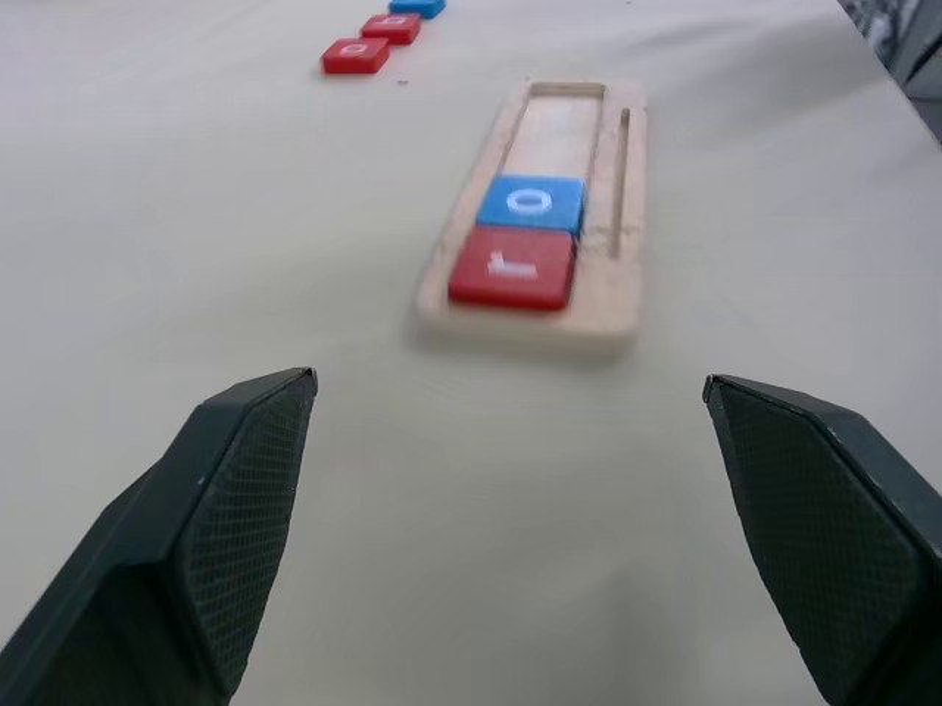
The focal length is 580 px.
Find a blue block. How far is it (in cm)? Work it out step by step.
Position in the image: (518, 202)
Opposite edges: (486, 196), (582, 209)
Apparent span = sqrt((582 - 486)^2 + (209 - 196)^2) = 97 px
True span ≈ 2.9 cm
Distance = focal length * true span / apparent span = 580 * 2.9 / 97 = 17.3 cm
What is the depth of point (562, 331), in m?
0.137
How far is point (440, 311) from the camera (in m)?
0.144
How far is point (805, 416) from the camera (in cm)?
7.4
